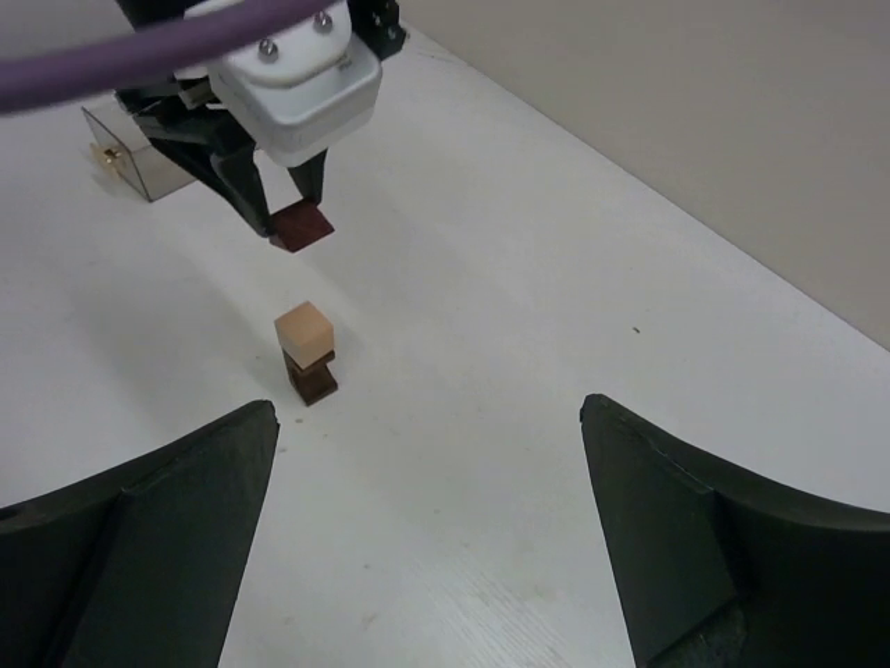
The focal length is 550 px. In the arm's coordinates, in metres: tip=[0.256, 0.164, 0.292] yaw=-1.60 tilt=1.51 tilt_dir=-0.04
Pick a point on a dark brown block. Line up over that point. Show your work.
Dark brown block: pixel (298, 226)
Where the gripper would land: (388, 607)
Error right in the image ≈ -0.068 m
Error up in the image ≈ 0.165 m
Image right, in the arm's axes = (cos(yaw), sin(yaw)) = (cos(-1.60), sin(-1.60)) = (-0.029, -1.000)
Image up, in the arm's axes = (-sin(yaw), cos(yaw)) = (1.000, -0.029)
Move = error right · image right + error up · image up = -0.068 · (-0.029, -1.000) + 0.165 · (1.000, -0.029) = (0.167, 0.063) m
Goal = tip + move = (0.256, 0.164) + (0.167, 0.063) = (0.423, 0.227) m
Distance to move = √(0.167² + 0.063²) = 0.178 m
Lined up already (within 0.02 m)? 0.178 ≥ 0.02, so no
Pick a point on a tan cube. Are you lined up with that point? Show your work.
Tan cube: pixel (303, 330)
Where the gripper would land: (388, 607)
Error right in the image ≈ -0.071 m
Error up in the image ≈ 0.158 m
Image right, in the arm's axes = (cos(yaw), sin(yaw)) = (cos(-1.60), sin(-1.60)) = (-0.029, -1.000)
Image up, in the arm's axes = (-sin(yaw), cos(yaw)) = (1.000, -0.029)
Move = error right · image right + error up · image up = -0.071 · (-0.029, -1.000) + 0.158 · (1.000, -0.029) = (0.160, 0.066) m
Goal = tip + move = (0.256, 0.164) + (0.160, 0.066) = (0.416, 0.230) m
Distance to move = √(0.160² + 0.066²) = 0.173 m
Lined up (within 0.02 m)? 0.173 ≥ 0.02, so no
